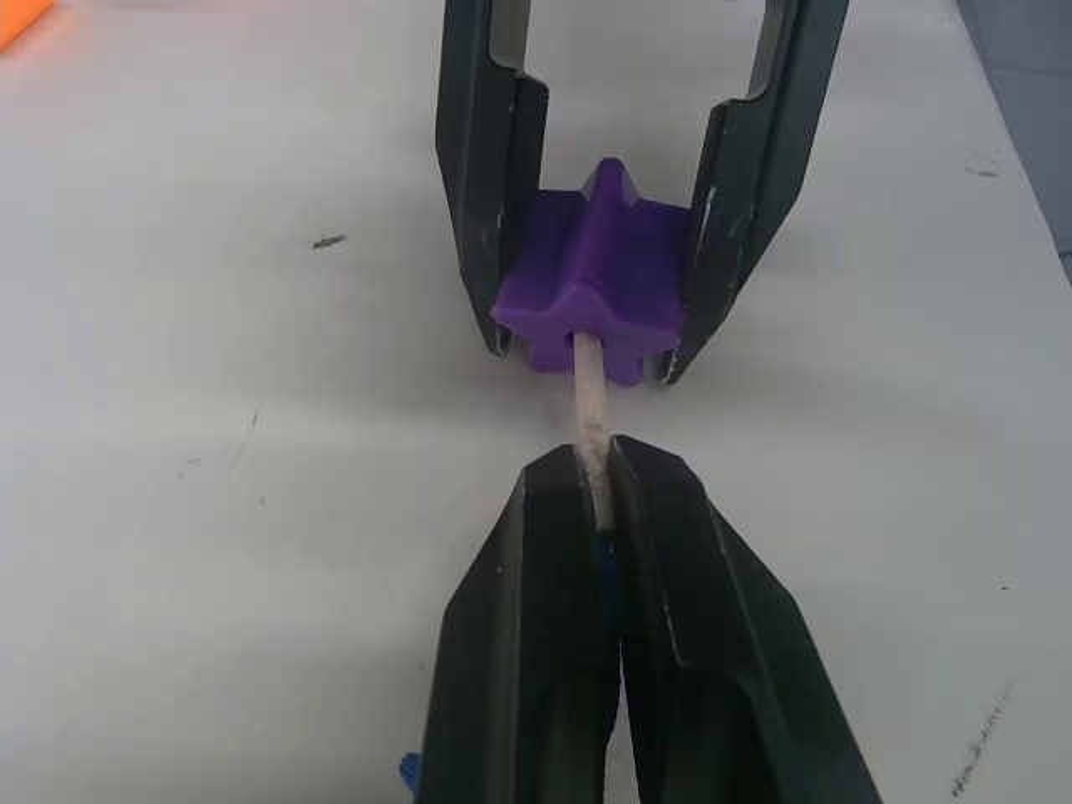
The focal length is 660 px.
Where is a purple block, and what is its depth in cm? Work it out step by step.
Position in the image: (600, 270)
Endpoints: (518, 254), (681, 283)
Size in the image = sqrt((681 - 518)^2 + (283 - 254)^2) = 166 px
Actual size: about 2.9 cm
Depth = focal length * actual size / size in the image = 660 * 2.9 / 166 = 11.5 cm
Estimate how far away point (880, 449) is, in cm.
12.2
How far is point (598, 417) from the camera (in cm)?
10.5
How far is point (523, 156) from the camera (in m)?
0.111
